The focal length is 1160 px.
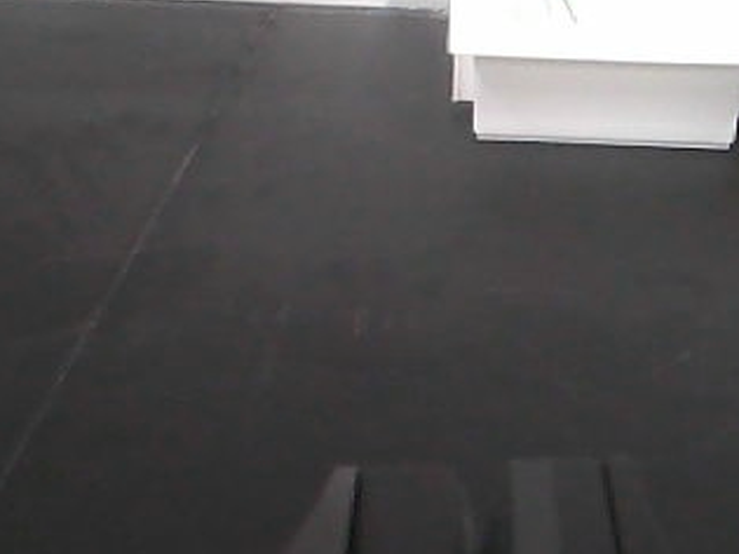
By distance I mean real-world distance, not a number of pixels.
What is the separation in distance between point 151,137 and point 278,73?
0.326 ft

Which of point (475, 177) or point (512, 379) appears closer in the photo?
point (512, 379)

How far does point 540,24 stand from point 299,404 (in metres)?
0.23

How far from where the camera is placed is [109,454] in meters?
0.37

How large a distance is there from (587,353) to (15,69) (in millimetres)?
390

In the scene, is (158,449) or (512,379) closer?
(158,449)

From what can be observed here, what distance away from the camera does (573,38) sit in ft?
1.71

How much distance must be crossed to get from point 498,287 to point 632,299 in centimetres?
5.2

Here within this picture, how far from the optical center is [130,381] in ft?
1.33

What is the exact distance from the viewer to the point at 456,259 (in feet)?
1.54

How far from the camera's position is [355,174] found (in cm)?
53.6

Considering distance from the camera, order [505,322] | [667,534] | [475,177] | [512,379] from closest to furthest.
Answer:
[667,534], [512,379], [505,322], [475,177]

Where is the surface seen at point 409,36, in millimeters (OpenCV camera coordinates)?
(25, -146, 698)

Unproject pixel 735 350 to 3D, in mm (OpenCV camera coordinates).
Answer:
(134, 27, 412)

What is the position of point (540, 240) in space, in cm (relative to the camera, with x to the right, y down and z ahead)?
(7.2, -1.5, 48.1)

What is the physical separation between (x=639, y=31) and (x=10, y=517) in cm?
33.4

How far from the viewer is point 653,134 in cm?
55.5

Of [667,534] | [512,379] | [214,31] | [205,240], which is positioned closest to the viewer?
[667,534]

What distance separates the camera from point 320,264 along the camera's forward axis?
1.542 ft

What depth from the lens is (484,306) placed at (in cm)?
44.0

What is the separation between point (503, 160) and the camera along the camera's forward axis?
54.5cm

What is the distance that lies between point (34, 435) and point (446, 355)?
139mm

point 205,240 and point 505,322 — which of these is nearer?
point 505,322
